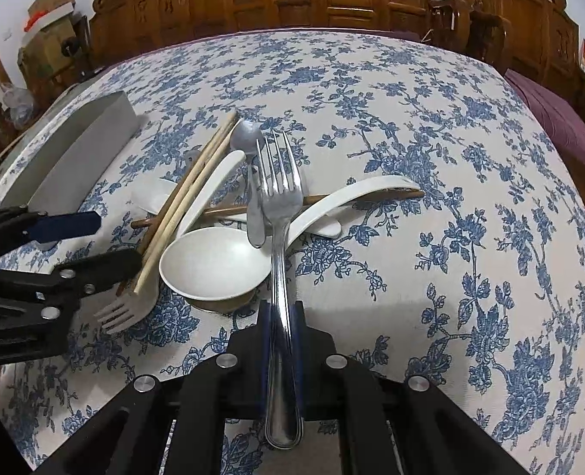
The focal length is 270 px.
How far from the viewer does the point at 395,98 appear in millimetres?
254

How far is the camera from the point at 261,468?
0.301ft

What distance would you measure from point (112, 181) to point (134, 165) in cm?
2.9

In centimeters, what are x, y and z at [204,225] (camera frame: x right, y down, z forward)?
(-6.0, -0.8, 17.5)

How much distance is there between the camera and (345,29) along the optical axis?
2.689 feet

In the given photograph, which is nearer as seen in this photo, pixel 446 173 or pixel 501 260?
pixel 501 260

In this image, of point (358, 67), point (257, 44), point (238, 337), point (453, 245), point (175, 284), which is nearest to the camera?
point (238, 337)

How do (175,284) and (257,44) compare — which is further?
(257,44)

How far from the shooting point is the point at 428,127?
21.9cm

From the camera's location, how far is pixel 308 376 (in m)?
0.074

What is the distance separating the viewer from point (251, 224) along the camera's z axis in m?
0.158

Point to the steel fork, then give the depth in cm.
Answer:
[280, 195], 17.1 cm

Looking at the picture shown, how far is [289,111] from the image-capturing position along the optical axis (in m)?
0.247

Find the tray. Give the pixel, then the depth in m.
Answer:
(80, 161), 0.198 m

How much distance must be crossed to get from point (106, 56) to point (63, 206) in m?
1.907

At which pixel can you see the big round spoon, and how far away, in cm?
(213, 262), 14.6 cm

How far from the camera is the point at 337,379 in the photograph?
0.071 meters

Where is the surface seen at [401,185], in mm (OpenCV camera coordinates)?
(70, -33, 159)

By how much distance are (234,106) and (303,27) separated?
1007 mm

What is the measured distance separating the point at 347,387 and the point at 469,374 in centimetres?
9.5
